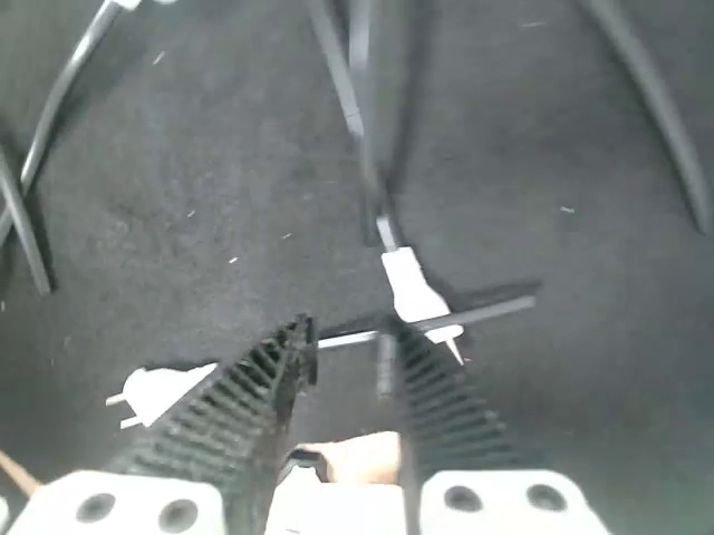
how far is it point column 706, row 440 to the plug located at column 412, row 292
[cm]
14.7 centimeters.
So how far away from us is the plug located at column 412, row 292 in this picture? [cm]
19.3 centimeters.
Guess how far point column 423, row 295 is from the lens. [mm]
195 millimeters.
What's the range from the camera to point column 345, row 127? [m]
0.174 meters.
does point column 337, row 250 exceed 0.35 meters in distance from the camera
No.
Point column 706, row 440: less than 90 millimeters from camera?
No.
